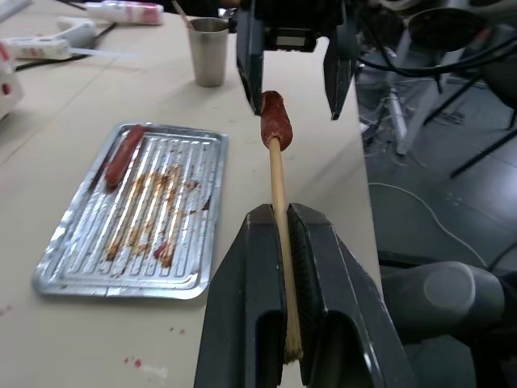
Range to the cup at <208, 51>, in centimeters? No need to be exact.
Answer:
45 centimeters
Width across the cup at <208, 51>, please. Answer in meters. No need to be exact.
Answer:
0.05 meters
